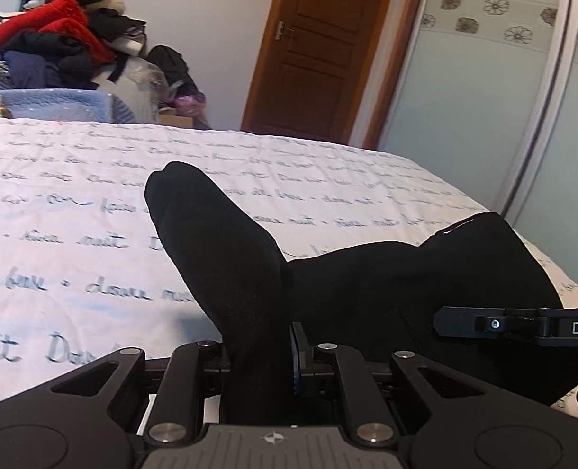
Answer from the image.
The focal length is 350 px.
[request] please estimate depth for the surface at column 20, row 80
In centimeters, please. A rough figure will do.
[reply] 116 centimeters
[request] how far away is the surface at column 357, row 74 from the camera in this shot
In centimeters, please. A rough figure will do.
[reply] 255 centimeters
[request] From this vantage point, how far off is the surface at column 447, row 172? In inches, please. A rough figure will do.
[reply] 48 inches
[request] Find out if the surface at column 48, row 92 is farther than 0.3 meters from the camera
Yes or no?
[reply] yes
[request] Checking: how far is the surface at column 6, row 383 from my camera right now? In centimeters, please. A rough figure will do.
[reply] 15 centimeters
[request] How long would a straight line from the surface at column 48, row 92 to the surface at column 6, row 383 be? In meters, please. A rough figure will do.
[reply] 0.93 meters
